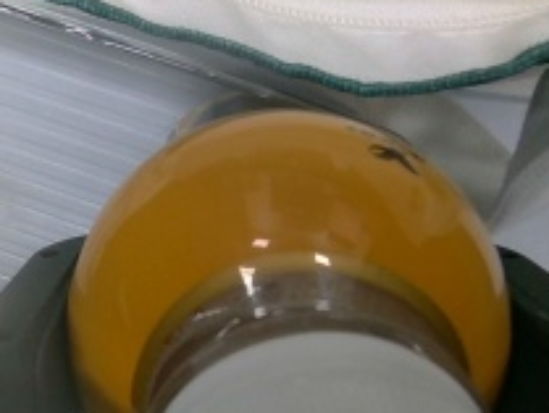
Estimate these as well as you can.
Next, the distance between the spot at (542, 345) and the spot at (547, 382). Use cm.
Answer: Roughly 0.5 centimetres
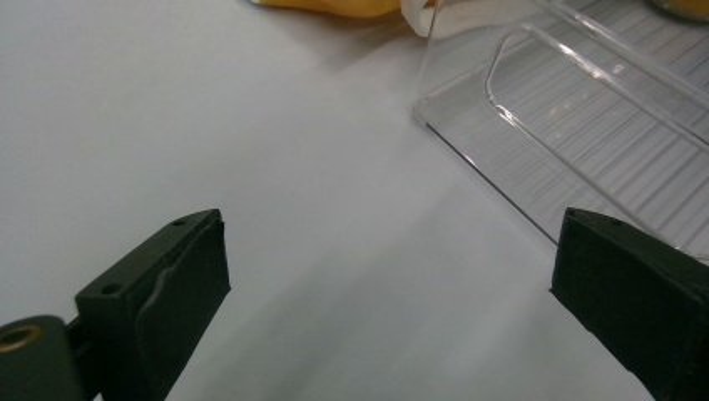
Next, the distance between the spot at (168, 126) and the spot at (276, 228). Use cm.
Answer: Roughly 7.3 centimetres
